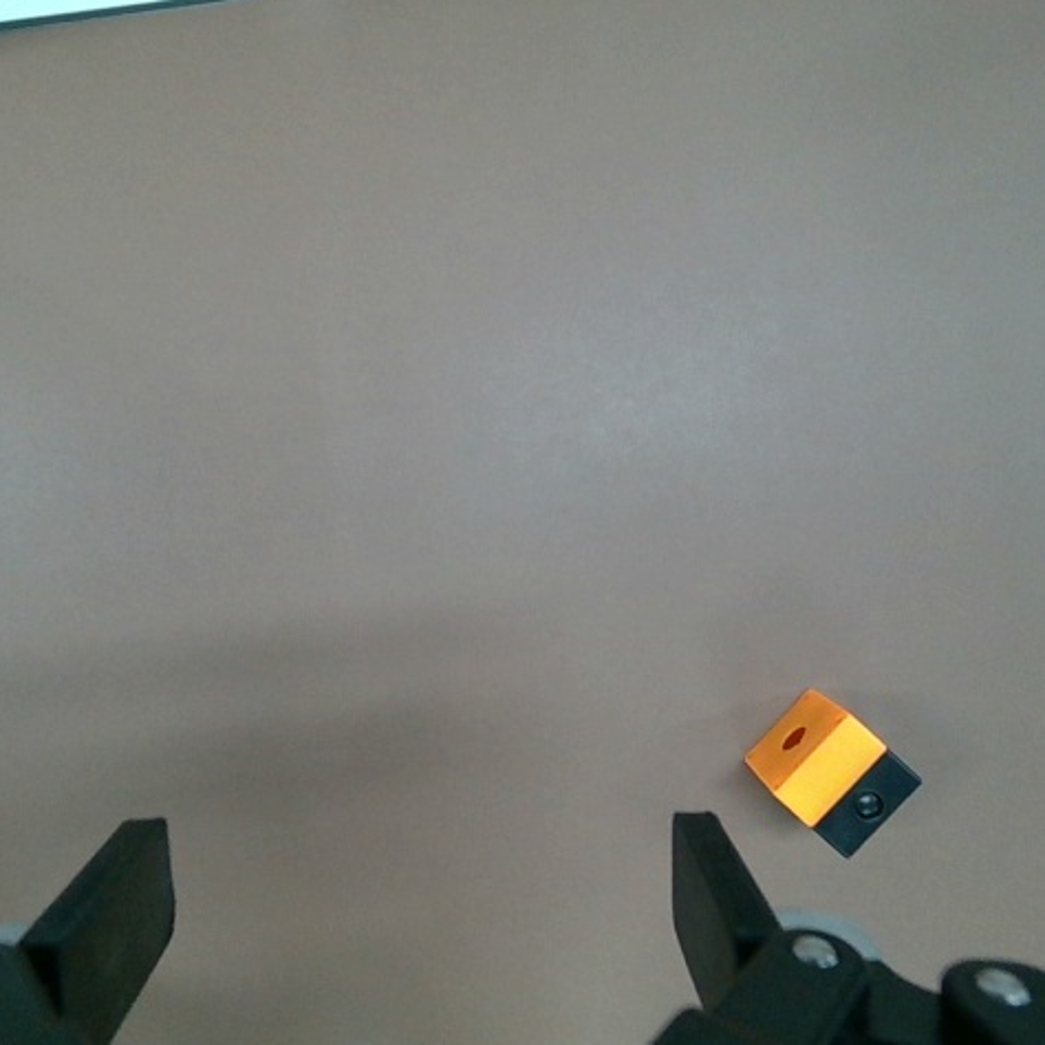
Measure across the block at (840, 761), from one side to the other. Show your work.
True span ≈ 7.1 cm
Opposite edges: (792, 813), (869, 730)
Span in pixels = √((869 - 792)² + (813 - 730)²) = 113 px
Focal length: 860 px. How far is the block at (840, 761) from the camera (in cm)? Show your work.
Depth = focal length × true span / span in pixels = 860 × 7.1 / 113 = 54.0 cm
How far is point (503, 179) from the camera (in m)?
0.601
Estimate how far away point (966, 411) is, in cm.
59.4
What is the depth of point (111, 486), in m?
0.625
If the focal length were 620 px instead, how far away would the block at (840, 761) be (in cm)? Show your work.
Depth = focal length × true span / span in pixels = 620 × 7.1 / 113 = 39.0 cm
